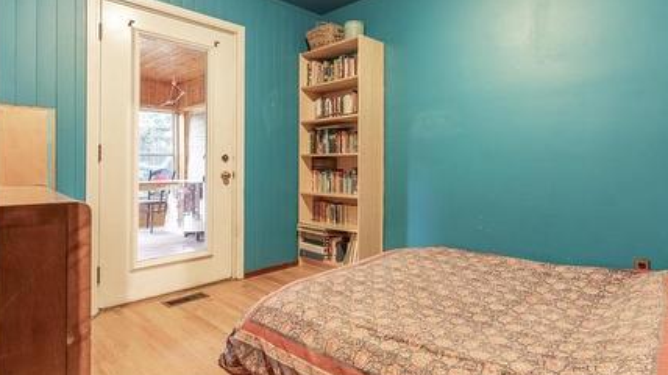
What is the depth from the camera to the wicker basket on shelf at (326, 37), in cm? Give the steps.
Edges: (305, 40), (343, 28)
Physical span parallel to the image plane ≈ 35.5 cm
Span in pixels = √((343 - 305)² + (40 - 28)²) = 40 px
Focal length ≈ 360 px
Distance from the camera = focal length × physical span / span in pixels = 360 × 35.5 / 40 = 319.5 cm
